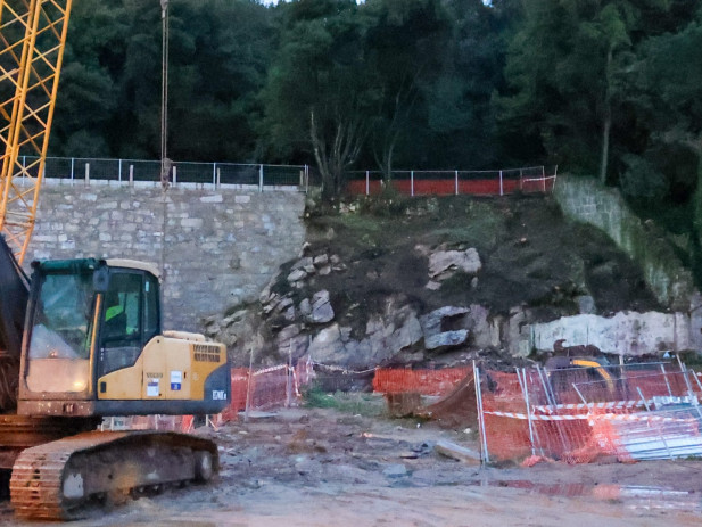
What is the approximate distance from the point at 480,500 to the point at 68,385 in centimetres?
534

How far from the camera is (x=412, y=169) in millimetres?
46695

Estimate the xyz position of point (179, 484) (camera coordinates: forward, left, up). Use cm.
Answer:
(1271, 233, -299)

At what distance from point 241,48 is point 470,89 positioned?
39.7ft

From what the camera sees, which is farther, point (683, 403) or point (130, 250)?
point (130, 250)

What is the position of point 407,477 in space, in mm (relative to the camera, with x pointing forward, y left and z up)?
(14440, -875, -3289)

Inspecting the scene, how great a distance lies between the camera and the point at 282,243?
3962cm

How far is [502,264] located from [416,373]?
11315mm

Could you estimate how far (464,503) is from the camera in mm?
11714

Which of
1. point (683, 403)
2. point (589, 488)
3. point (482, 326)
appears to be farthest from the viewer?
point (482, 326)

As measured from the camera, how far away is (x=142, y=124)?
45444 mm

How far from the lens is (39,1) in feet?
79.0

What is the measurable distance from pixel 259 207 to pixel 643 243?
15.7 meters

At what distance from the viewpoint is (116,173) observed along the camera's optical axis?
38914 millimetres

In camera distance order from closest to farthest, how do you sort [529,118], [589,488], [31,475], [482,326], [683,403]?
[31,475]
[589,488]
[683,403]
[482,326]
[529,118]

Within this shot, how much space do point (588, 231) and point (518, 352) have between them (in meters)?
6.79

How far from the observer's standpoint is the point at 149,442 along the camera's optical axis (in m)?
11.8

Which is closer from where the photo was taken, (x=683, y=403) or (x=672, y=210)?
(x=683, y=403)

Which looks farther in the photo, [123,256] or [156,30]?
[156,30]

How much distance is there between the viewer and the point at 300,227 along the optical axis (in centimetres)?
4003

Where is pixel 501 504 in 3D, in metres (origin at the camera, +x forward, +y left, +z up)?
(11.68, -1.87, -3.00)

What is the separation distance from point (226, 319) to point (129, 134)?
13973mm

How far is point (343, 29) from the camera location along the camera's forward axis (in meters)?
39.2
